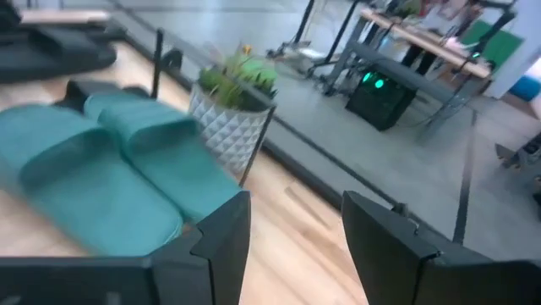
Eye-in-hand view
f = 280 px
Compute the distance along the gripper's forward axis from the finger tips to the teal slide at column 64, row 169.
Roughly 159 millimeters ahead of the tips.
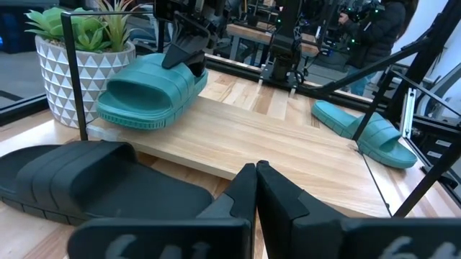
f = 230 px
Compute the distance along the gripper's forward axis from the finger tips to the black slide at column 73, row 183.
Roughly 84 millimeters ahead of the tips.
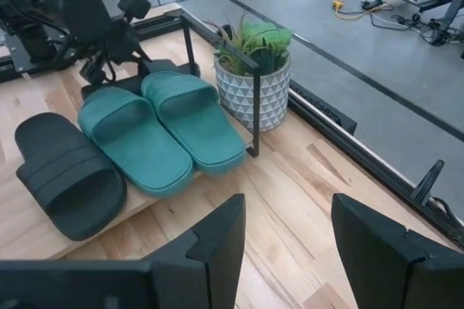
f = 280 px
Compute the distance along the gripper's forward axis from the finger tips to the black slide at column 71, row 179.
Roughly 213 millimeters ahead of the tips.
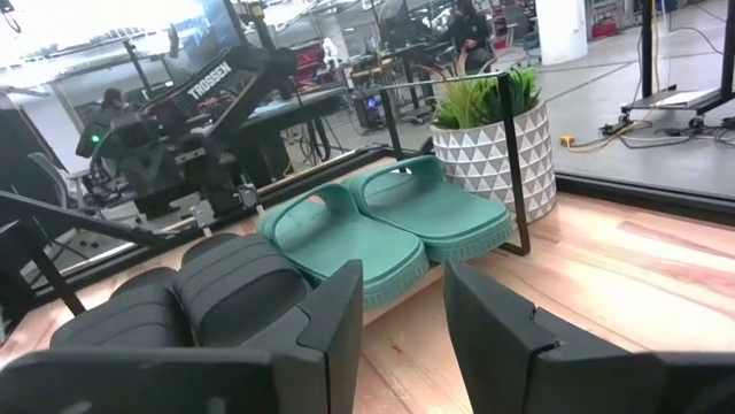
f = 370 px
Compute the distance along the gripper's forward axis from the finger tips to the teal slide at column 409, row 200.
Roughly 276 millimeters ahead of the tips.
